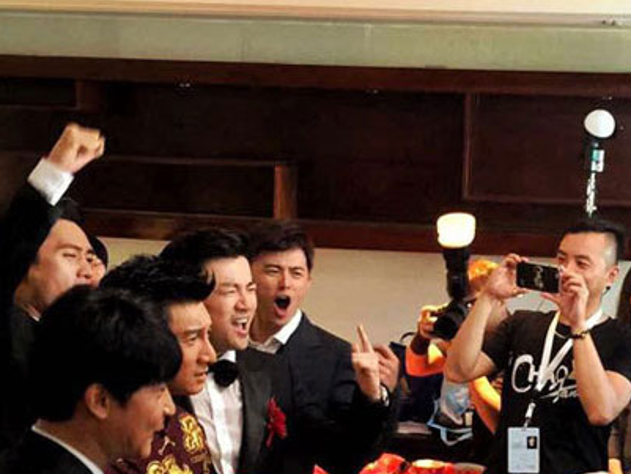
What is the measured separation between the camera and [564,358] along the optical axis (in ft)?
10.1

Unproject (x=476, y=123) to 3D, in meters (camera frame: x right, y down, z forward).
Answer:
(0.79, -0.55, 5.37)

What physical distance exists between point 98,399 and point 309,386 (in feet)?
3.59

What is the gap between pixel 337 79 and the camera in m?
5.42

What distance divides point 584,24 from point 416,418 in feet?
6.52

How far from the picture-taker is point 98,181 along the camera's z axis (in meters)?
6.02

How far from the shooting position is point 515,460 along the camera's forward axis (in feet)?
9.96

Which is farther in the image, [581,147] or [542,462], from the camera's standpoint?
[581,147]

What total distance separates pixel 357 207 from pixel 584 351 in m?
2.80

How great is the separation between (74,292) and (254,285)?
91cm

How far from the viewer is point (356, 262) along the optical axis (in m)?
5.68

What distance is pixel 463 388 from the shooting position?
4.18 meters

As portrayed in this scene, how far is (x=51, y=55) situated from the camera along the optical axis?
5.85 m

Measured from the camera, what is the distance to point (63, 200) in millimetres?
2896

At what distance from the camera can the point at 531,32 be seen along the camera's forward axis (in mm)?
5234

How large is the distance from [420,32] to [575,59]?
2.50 ft

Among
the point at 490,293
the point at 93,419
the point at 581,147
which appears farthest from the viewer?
the point at 581,147

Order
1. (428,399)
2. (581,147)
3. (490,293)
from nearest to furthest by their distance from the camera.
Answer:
(490,293) < (428,399) < (581,147)

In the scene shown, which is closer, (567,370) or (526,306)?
(567,370)

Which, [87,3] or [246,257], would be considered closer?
[246,257]

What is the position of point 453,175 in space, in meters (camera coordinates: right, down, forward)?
(0.70, -0.31, 5.52)

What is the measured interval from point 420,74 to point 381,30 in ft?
1.12

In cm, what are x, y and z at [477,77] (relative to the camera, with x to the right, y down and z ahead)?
(77, -75, 523)
